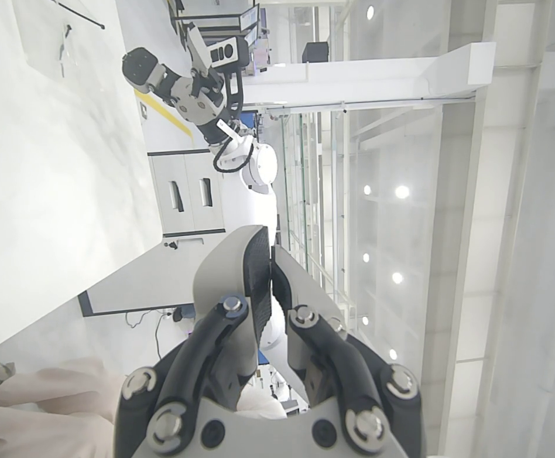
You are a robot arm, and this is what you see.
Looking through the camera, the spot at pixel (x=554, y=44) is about 2.22 m away.
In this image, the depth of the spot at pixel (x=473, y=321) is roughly 2.76 m.
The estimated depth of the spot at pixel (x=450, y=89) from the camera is 2.42 m.
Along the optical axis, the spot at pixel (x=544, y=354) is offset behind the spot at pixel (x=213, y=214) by 1.33 m.
